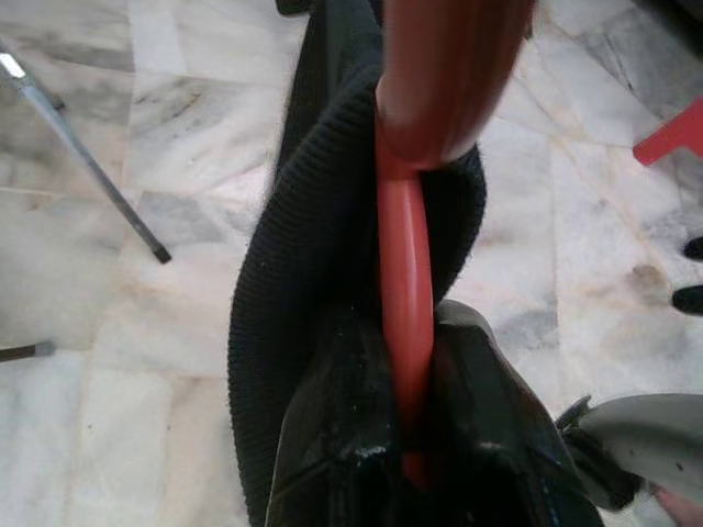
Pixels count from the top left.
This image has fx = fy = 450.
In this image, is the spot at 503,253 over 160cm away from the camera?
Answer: nope
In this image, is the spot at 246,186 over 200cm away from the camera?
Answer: nope
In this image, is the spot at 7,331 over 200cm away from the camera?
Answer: nope
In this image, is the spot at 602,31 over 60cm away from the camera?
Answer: yep
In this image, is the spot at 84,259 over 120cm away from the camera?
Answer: nope
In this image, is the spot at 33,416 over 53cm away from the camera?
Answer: yep
